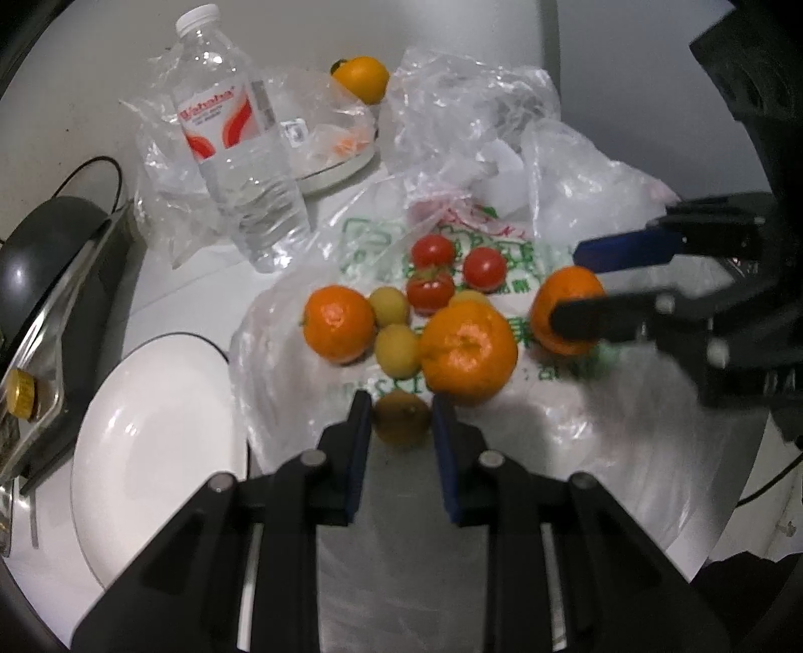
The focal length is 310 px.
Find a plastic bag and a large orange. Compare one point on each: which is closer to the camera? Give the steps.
Plastic bag: at (444, 105), depth: about 17.7 cm
Large orange: at (466, 345), depth: about 12.1 cm
Comparison: 12.1 < 17.7
Answer: large orange
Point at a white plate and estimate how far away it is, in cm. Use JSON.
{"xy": [157, 429], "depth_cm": 14.5}
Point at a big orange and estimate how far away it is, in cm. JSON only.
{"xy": [572, 282], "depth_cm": 12.2}
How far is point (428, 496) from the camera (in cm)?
11.6
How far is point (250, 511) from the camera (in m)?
0.06
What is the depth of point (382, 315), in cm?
16.2
